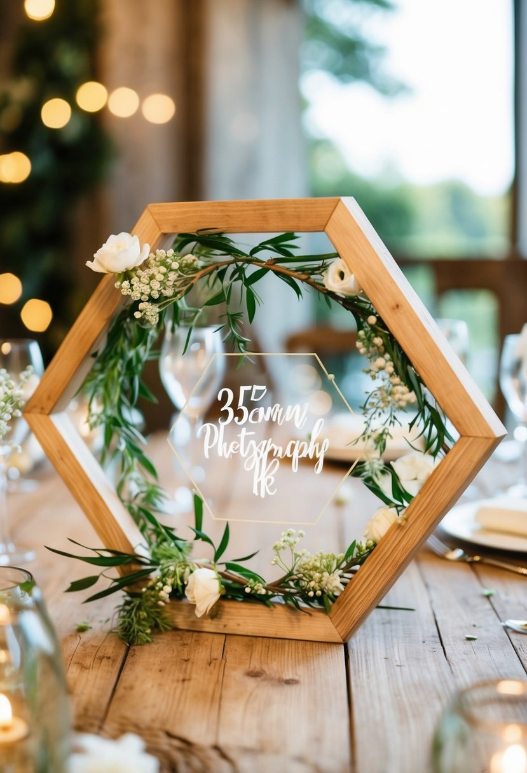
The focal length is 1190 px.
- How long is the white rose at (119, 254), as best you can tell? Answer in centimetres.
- roughly 4.6cm
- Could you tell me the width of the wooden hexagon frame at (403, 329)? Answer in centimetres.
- roughly 31.4cm
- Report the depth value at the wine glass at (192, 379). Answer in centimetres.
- roughly 111.5cm
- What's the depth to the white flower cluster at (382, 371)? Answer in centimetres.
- roughly 83.0cm
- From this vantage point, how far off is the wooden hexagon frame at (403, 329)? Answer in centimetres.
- roughly 79.9cm
